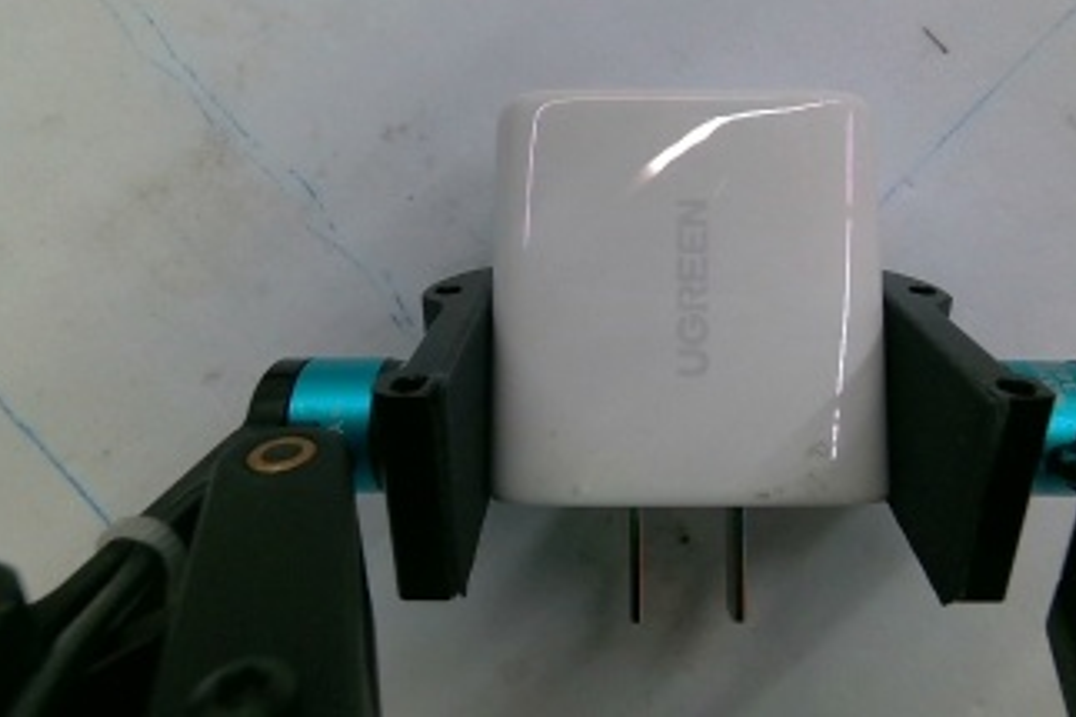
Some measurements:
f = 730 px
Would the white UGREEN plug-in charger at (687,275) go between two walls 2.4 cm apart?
No.
